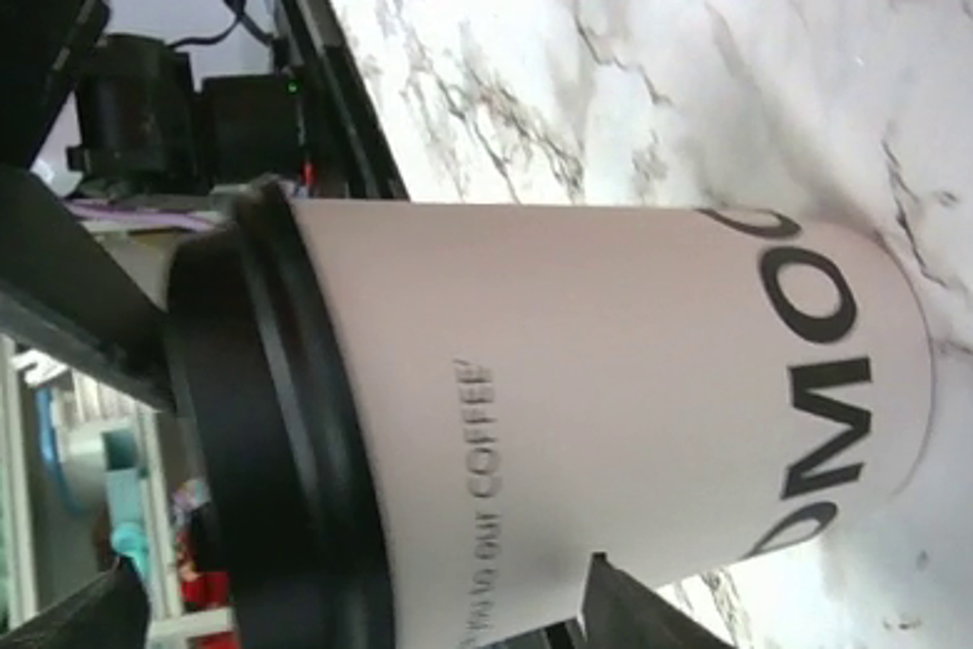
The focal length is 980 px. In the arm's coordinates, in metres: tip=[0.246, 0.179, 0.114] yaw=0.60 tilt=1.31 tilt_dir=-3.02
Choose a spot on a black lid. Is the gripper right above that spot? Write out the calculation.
Black lid: at (265, 401)
Spot straight below the gripper: (731, 534)
Error right in the image ≈ 0.000 m
Error up in the image ≈ 0.032 m
Image right, in the arm's axes = (cos(yaw), sin(yaw)) = (cos(0.60), sin(0.60)) = (0.825, 0.565)
Image up, in the arm's axes = (-sin(yaw), cos(yaw)) = (-0.565, 0.825)
Move = error right · image right + error up · image up = 0.000 · (0.825, 0.565) + 0.032 · (-0.565, 0.825) = (-0.018, 0.026) m
New position = tip + move = (0.246, 0.179) + (-0.018, 0.026) = (0.228, 0.205) m
Length of the move = √((-0.018)² + 0.026²) = 0.032 m
Lined up (within 0.02 m)? 0.032 ≥ 0.02, so no
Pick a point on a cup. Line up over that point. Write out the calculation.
Cup: at (449, 401)
Spot straight below the gripper: (731, 534)
Error right in the image ≈ 0.004 m
Error up in the image ≈ 0.031 m
Image right, in the arm's axes = (cos(yaw), sin(yaw)) = (cos(0.60), sin(0.60)) = (0.825, 0.565)
Image up, in the arm's axes = (-sin(yaw), cos(yaw)) = (-0.565, 0.825)
Move = error right · image right + error up · image up = 0.004 · (0.825, 0.565) + 0.031 · (-0.565, 0.825) = (-0.014, 0.028) m
New position = tip + move = (0.246, 0.179) + (-0.014, 0.028) = (0.232, 0.207) m
Length of the move = √((-0.014)² + 0.028²) = 0.031 m
Lined up before moving (within 0.02 m)? 0.031 ≥ 0.02, so no
